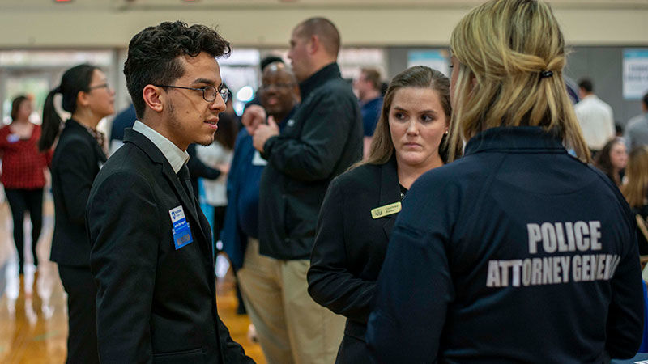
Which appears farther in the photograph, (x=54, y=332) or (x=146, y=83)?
(x=54, y=332)

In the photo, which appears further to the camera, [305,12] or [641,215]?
[305,12]

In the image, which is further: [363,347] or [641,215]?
[641,215]

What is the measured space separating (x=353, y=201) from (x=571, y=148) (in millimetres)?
760

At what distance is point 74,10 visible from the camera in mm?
10523

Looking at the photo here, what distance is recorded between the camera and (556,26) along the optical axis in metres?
1.29

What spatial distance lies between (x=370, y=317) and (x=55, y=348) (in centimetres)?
379

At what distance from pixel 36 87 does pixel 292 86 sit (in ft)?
29.2

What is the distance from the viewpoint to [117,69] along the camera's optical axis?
1073 centimetres

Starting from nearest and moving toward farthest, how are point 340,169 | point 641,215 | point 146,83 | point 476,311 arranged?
1. point 476,311
2. point 146,83
3. point 340,169
4. point 641,215

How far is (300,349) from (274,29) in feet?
27.1

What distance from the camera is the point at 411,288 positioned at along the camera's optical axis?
1.21 m

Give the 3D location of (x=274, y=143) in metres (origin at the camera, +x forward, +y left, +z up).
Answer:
(3.18, 0.23, 0.18)

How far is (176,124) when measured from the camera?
5.82ft

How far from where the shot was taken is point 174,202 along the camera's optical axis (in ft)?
5.46

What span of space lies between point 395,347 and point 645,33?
11381mm

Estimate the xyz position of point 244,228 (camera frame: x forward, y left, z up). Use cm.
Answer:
(370, 43, -25)

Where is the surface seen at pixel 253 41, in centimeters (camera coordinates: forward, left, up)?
(1070, 108, 217)

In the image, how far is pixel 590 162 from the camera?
1383 millimetres

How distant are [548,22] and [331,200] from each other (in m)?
0.92

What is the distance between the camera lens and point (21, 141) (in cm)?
719

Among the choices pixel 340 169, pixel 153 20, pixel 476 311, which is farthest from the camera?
pixel 153 20

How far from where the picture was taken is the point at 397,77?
86.6 inches
